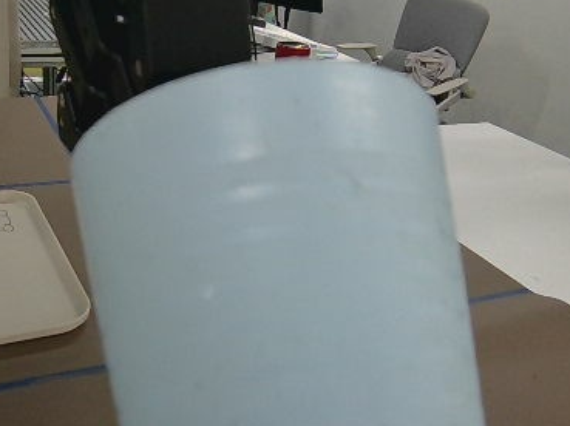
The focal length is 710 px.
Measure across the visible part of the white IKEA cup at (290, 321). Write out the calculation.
Actual size ≈ 8.1 cm
Edges: (105, 352), (464, 293)
Size in pixels = √((464 − 105)² + (352 − 293)²) = 364 px
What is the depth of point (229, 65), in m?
0.18
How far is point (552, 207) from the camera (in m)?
1.28
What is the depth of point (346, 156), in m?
0.14
